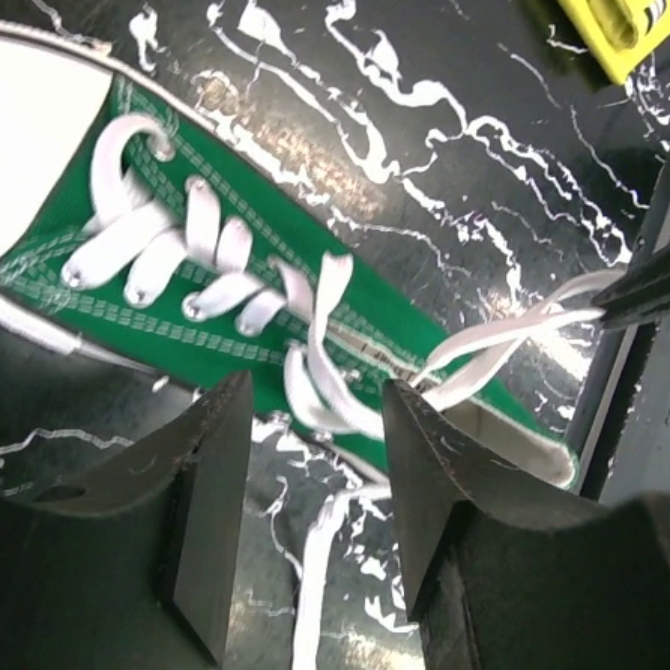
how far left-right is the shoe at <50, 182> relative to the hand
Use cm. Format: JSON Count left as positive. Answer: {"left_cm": 7.6}
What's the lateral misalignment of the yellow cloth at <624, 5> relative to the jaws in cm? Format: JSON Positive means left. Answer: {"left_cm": -15.8}
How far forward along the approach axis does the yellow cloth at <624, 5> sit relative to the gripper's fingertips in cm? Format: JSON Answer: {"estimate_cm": 24.4}
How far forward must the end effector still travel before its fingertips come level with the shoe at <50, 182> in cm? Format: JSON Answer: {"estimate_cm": 5.2}
